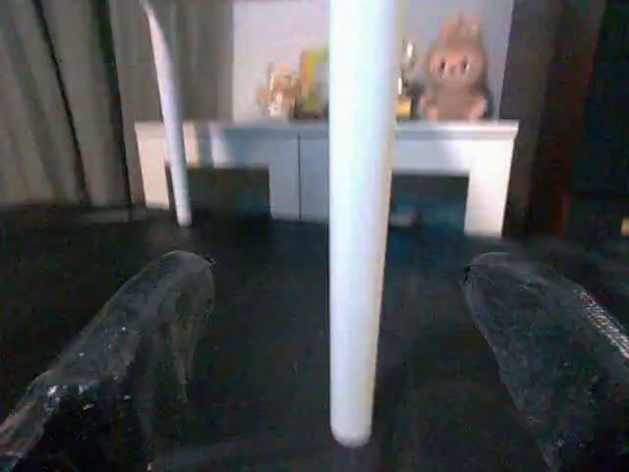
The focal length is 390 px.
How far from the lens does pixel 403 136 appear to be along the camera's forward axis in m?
0.649

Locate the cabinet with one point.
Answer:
(324,156)

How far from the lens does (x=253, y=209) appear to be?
76.9 cm

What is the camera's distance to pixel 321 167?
699 mm

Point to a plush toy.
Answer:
(455, 83)
